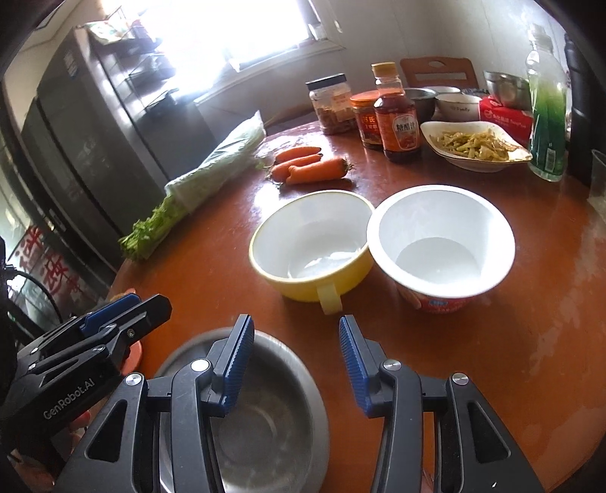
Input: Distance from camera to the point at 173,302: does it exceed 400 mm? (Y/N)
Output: N
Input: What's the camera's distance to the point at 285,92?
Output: roughly 1082 mm
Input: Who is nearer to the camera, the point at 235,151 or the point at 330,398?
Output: the point at 330,398
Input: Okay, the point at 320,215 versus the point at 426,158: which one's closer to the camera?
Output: the point at 320,215
